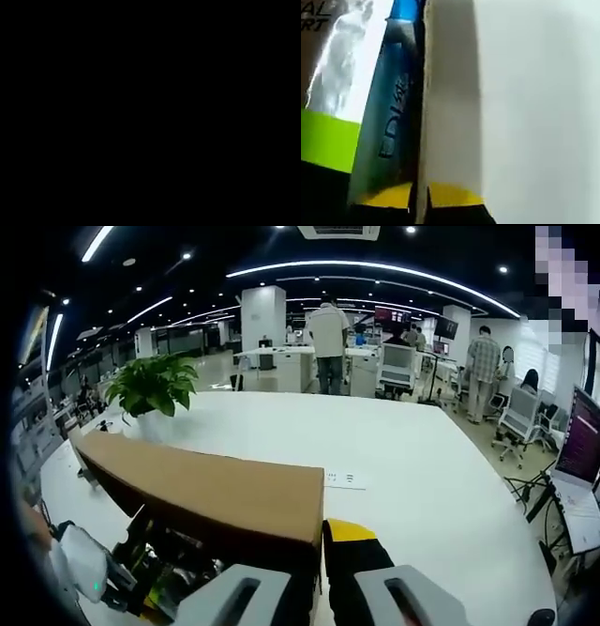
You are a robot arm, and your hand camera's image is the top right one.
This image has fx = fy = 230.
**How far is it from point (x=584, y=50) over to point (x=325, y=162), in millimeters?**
189

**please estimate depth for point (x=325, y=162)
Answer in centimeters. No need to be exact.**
7

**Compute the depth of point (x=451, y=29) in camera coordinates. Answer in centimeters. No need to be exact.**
16

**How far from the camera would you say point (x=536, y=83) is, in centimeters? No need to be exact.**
15

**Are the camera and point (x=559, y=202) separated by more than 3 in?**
yes

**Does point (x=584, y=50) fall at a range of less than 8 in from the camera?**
yes

